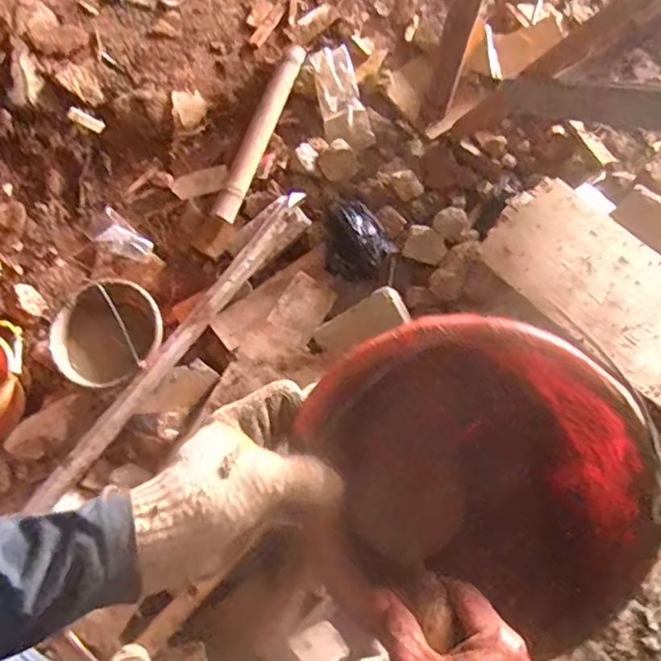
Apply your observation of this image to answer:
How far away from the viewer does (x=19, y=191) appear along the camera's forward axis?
5.498 ft

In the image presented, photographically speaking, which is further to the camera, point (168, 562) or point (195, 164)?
point (195, 164)

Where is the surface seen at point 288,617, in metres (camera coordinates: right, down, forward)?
(-0.085, 0.579, 1.286)

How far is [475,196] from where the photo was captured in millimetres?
1592

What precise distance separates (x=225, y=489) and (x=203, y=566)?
0.174 ft

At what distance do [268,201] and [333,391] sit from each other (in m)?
1.28

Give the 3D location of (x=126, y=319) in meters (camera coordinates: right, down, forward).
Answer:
(-0.475, -0.025, 1.489)

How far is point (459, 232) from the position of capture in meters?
1.56

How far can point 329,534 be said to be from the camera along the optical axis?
133.8 centimetres

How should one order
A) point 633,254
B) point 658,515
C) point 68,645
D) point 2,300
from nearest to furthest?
point 658,515, point 68,645, point 633,254, point 2,300

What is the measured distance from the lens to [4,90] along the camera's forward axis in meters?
1.67

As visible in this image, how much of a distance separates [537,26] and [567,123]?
0.36 meters

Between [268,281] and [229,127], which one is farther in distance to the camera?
[229,127]

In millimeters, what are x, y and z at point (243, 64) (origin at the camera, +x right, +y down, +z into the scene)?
(-240, -732, 1755)

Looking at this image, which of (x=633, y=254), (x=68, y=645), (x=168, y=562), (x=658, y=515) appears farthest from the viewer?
(x=633, y=254)

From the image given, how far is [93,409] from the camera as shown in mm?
1462

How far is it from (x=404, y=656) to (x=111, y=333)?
126.3 centimetres

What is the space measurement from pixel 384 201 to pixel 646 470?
1285mm

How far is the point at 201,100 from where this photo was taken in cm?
172.4

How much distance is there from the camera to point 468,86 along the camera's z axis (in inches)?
67.67

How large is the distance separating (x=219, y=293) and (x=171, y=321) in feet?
0.52

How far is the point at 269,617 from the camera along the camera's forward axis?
128.7cm
